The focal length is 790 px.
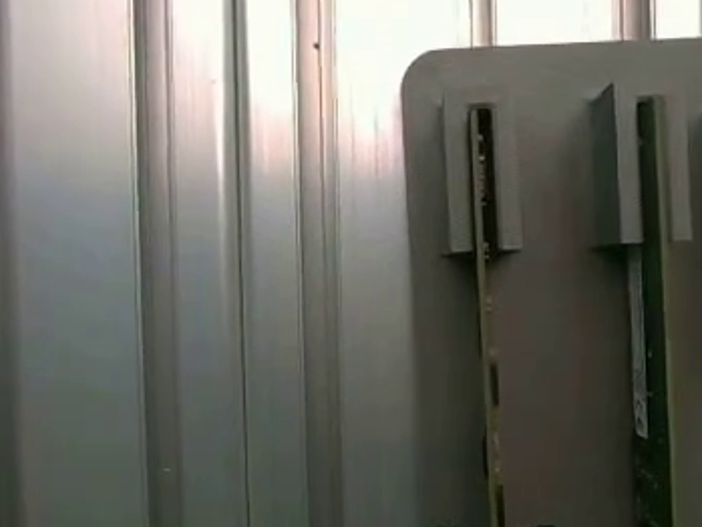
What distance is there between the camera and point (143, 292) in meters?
0.204

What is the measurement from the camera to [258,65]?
0.202 metres

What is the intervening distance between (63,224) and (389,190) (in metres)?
0.081

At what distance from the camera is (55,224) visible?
205 mm

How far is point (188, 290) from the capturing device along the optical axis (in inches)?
7.97

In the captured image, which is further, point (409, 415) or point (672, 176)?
point (409, 415)

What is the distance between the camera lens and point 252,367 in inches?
7.89

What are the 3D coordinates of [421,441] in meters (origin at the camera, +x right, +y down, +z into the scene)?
(0.017, 0.044, 0.192)

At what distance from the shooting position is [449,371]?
0.190 m

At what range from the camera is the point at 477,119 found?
0.543 ft

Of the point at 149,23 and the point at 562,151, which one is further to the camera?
the point at 149,23

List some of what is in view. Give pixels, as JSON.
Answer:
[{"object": "ram", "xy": [489, 377]}]

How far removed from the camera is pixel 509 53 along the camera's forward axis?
190mm

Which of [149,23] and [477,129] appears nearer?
[477,129]

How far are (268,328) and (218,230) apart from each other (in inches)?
1.08

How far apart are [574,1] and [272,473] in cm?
14.0

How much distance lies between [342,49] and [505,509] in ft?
0.392

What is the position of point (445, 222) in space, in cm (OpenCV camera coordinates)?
(2.3, -1.0, 18.9)
